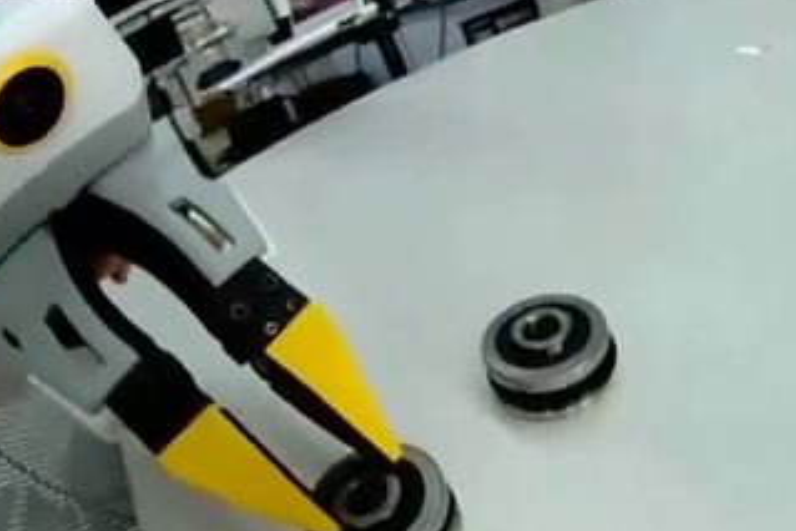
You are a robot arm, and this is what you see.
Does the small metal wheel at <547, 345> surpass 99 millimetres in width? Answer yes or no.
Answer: No.
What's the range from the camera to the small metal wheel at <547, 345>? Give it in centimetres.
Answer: 15.7 centimetres.
